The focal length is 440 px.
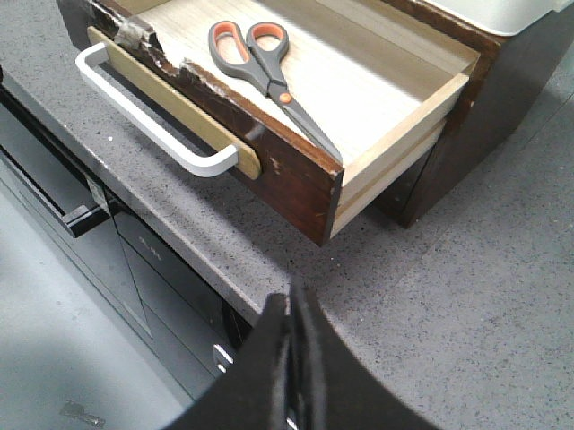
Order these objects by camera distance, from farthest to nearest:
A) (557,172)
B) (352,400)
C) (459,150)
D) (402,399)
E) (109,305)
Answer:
1. (109,305)
2. (557,172)
3. (459,150)
4. (402,399)
5. (352,400)

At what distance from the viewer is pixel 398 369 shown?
0.359 m

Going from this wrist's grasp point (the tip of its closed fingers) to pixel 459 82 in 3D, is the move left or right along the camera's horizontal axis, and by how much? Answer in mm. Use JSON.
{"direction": "right", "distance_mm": 123}

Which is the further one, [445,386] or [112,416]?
[112,416]

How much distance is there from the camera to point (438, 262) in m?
0.430

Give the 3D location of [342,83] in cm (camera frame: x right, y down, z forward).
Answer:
(5.1, -10.7, 39.3)

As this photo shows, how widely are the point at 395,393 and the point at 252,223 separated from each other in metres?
0.197

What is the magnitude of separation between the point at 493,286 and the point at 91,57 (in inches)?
15.88

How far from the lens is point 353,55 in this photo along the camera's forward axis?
0.416 m

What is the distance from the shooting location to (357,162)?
0.890 feet

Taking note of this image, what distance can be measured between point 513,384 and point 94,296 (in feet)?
3.890

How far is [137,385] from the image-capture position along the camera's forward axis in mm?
1139

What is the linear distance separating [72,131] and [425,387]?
0.438 m

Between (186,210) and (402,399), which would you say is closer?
(402,399)

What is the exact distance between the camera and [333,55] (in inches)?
16.33

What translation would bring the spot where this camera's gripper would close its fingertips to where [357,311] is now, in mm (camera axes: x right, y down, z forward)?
(61, 62, 272)

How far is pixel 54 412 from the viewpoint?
108.2 cm

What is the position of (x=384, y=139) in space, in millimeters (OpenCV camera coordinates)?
(64, -42, 284)

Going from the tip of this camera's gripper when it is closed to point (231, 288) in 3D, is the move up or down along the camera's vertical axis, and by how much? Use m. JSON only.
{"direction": "down", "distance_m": 0.043}

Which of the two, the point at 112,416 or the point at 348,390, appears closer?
the point at 348,390

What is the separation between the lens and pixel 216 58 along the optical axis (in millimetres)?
395

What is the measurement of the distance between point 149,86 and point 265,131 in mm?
126

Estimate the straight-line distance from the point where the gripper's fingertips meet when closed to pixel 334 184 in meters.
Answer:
0.138

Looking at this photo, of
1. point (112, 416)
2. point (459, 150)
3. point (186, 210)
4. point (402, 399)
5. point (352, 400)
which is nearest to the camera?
point (352, 400)

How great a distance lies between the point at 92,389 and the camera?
112.5cm

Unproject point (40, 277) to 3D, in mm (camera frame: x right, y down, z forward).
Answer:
(-716, 214, 1311)

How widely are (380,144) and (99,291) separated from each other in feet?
3.914
